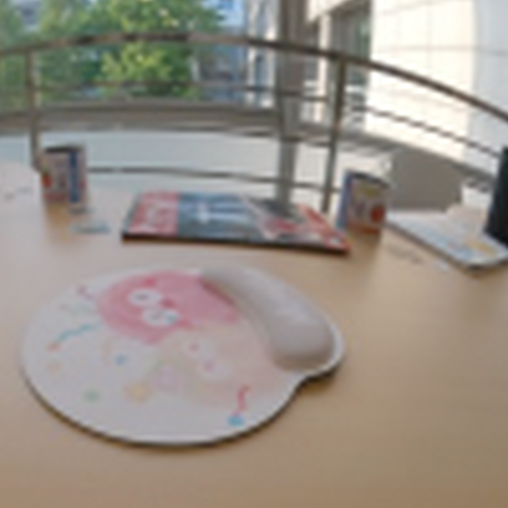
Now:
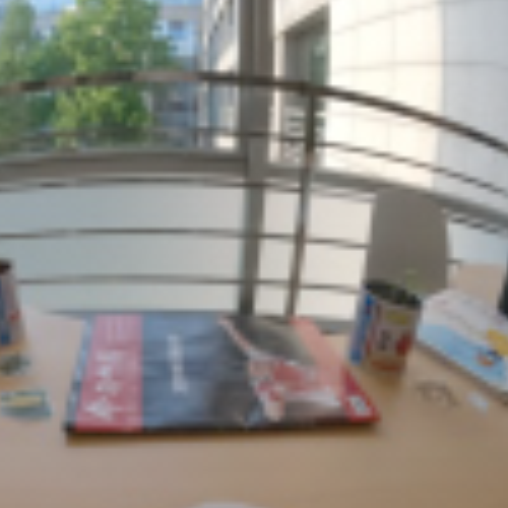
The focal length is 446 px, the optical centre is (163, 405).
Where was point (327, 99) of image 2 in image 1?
[357, 67]
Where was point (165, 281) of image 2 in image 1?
hidden
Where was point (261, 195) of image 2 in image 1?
[294, 148]
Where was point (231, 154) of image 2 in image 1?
[267, 111]
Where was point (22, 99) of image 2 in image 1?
[78, 52]
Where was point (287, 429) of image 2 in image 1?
[281, 248]
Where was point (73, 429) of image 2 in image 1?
[127, 236]
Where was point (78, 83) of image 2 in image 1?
[128, 40]
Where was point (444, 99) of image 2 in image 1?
[476, 82]
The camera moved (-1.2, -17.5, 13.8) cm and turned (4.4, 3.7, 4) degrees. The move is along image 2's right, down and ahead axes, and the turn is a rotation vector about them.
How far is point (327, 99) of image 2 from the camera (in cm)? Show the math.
In image 1: (357, 67)
Lens distortion: too large to triangulate
Depth ≈ 131.9 cm
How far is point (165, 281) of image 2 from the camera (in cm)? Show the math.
In image 1: hidden, so can't triangulate
Depth ≈ 182.8 cm
